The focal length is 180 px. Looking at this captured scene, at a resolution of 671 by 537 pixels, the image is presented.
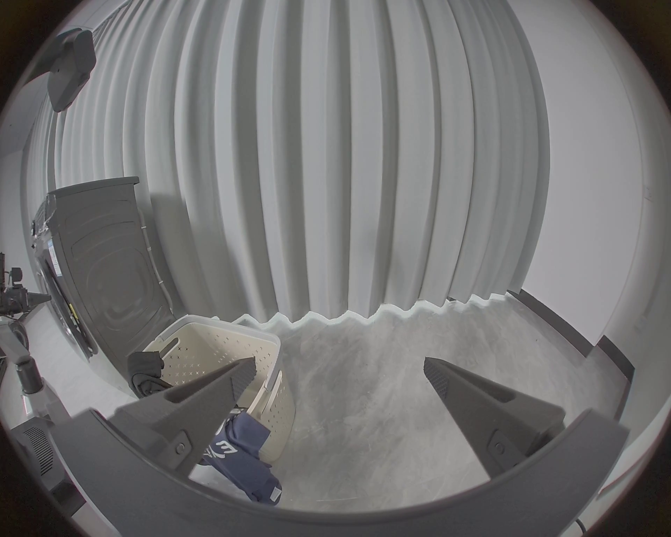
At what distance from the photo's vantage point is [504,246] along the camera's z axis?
0.869 m

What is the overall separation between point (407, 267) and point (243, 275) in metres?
0.829

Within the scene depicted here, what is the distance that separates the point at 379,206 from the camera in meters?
0.722

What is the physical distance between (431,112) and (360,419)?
1.207 metres

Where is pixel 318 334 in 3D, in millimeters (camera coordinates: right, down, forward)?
(-86, 337, 888)

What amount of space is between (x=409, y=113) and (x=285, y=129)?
1.744 ft

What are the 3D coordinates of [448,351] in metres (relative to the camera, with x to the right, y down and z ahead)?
(0.530, 0.394, 0.732)

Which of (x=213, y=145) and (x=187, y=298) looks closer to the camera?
(x=213, y=145)

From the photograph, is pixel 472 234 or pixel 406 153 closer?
pixel 406 153

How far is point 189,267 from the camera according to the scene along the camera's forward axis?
0.791 m

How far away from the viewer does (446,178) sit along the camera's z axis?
0.735 meters

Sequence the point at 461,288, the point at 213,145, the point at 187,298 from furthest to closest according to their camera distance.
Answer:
1. the point at 461,288
2. the point at 187,298
3. the point at 213,145

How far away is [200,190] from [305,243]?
542 mm

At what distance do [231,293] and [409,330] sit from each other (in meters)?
0.963

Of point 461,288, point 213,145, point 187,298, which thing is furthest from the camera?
point 461,288

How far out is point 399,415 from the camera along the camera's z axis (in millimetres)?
497

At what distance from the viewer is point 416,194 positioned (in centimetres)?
74.5

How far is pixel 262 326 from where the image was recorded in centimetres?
93.8

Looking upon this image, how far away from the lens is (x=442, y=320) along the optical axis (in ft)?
3.070

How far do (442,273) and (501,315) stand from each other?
555mm

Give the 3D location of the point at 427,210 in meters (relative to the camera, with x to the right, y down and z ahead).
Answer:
(0.414, -0.260, 0.751)

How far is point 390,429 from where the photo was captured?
17.97 inches

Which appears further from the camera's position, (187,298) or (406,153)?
(187,298)
